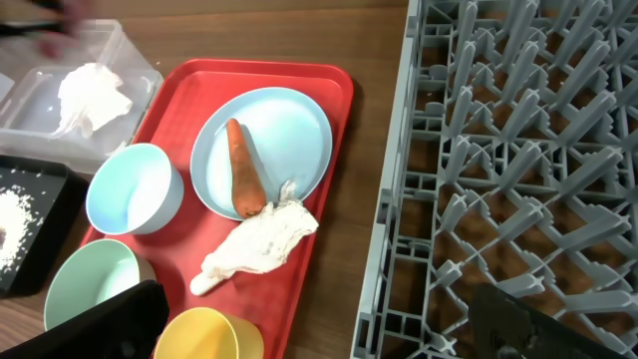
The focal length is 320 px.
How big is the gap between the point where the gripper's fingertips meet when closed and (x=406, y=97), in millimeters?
243

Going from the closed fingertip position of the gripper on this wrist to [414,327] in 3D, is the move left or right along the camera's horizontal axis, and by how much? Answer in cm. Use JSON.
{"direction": "right", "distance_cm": 9.0}

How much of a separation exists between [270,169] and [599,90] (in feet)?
1.212

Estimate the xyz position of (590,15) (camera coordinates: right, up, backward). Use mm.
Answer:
(257, 153, -300)

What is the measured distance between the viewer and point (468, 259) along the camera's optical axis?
0.293m

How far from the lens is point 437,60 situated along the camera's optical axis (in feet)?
1.313

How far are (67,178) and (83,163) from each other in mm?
36

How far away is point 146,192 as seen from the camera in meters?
0.430

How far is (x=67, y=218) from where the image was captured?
0.436 m

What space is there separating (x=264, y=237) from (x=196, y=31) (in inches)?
15.99

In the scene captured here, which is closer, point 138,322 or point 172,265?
point 138,322

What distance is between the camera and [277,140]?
416 mm

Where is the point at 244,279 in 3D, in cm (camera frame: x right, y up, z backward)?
(-7.8, -11.1, -35.5)

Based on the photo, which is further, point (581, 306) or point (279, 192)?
point (279, 192)

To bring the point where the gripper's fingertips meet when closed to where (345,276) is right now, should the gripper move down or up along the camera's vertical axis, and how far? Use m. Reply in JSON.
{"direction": "down", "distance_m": 0.066}

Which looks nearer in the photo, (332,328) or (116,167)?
(332,328)

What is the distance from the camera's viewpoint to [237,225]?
383 millimetres

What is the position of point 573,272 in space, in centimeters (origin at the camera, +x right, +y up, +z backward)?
(23.2, -8.4, -28.7)

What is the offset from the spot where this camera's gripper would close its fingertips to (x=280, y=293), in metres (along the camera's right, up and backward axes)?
(-0.037, -0.086, -0.245)

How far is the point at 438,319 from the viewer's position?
296mm

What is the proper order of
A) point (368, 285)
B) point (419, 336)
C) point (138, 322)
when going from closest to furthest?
point (138, 322) → point (368, 285) → point (419, 336)

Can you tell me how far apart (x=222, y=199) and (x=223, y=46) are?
26.7cm

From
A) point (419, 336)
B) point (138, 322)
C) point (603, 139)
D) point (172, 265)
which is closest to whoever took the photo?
point (138, 322)

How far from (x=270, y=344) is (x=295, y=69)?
1.116 ft

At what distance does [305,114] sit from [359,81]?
0.280ft

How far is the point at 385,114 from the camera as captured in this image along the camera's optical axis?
1.302 feet

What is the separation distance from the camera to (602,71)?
33.0cm
